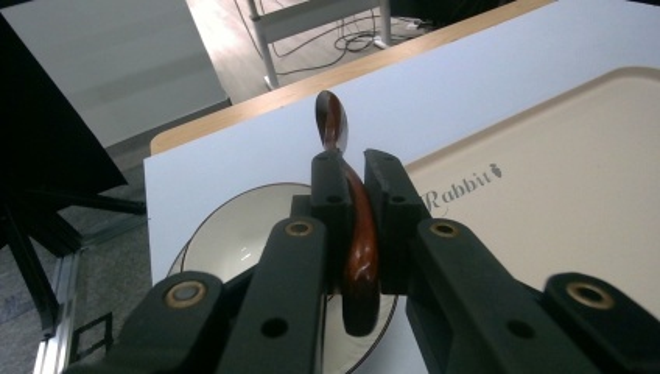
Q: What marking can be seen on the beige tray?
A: It has the word "Rabbit" printed in grey decorative lettering with a small motif beside it.
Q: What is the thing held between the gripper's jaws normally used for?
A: scooping or stirring food
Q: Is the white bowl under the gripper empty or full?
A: it looks empty
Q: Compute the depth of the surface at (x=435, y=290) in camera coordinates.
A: Approx. 6.7 cm.
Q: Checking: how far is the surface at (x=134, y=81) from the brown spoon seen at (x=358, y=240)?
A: Approx. 182.7 cm.
